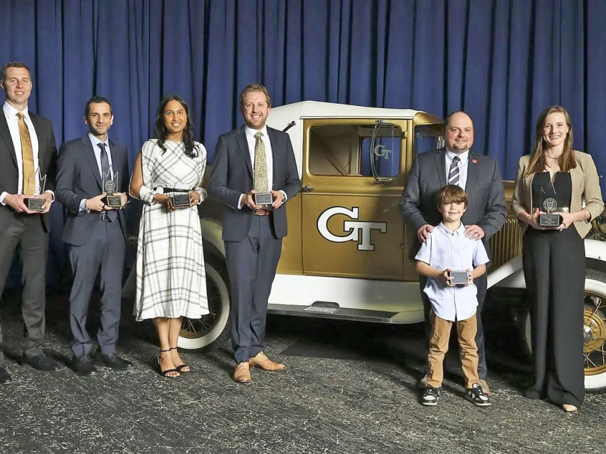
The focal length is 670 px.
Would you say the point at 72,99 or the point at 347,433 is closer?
the point at 347,433

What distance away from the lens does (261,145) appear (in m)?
3.75

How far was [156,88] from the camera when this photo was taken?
646 cm

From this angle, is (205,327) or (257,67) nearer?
(205,327)

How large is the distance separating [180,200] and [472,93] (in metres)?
2.93

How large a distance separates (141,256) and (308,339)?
139 cm

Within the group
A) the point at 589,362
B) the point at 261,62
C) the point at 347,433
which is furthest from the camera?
the point at 261,62

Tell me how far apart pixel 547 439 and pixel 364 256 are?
1617 mm

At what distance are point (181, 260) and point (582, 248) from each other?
2.13 m

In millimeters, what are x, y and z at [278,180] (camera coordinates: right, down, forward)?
(-137, -262, 3807)

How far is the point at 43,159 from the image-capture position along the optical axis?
3.84 m

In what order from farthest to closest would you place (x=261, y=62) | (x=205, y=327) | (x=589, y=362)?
(x=261, y=62)
(x=205, y=327)
(x=589, y=362)

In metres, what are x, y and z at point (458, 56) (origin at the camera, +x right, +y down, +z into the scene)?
(1.28, -1.41, 5.51)

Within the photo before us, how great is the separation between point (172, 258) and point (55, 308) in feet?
7.92

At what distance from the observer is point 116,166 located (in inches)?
154

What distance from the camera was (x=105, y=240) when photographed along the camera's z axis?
3.85 m

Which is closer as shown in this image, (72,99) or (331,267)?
(331,267)

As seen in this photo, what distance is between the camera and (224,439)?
9.75 ft

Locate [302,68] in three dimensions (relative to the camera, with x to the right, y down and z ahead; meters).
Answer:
(0.00, -1.42, 6.03)

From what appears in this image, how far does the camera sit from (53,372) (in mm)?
3890

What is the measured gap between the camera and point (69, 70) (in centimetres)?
650

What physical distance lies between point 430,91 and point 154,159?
277cm

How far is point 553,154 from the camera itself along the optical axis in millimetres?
3337
